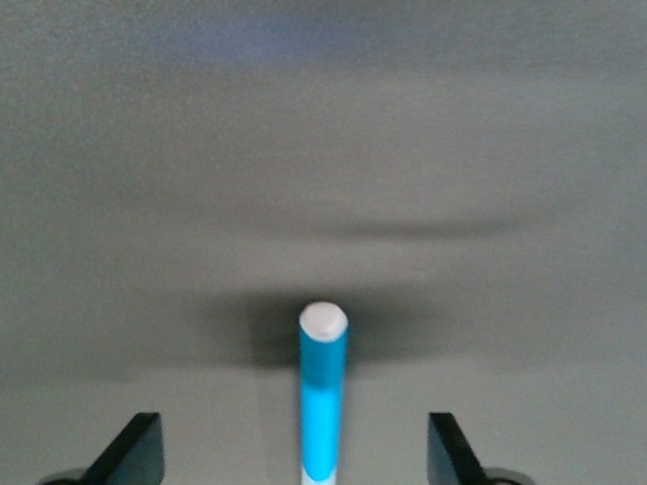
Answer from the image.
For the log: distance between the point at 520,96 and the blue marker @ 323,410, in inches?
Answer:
4.6 in
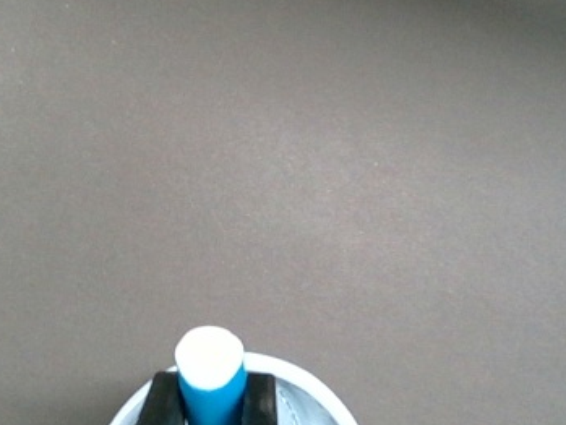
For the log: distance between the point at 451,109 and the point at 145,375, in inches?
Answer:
8.3 in
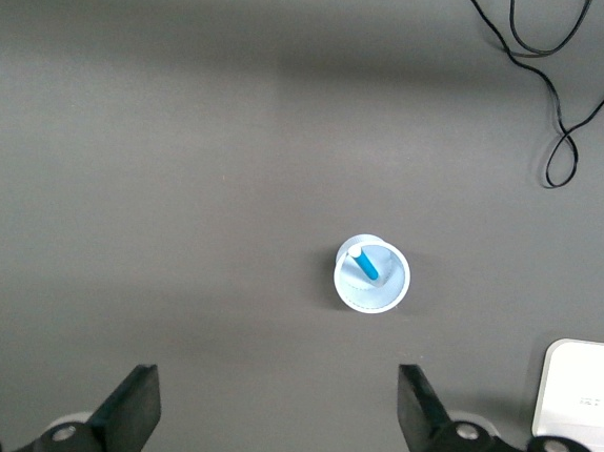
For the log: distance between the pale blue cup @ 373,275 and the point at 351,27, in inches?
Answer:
13.3 in
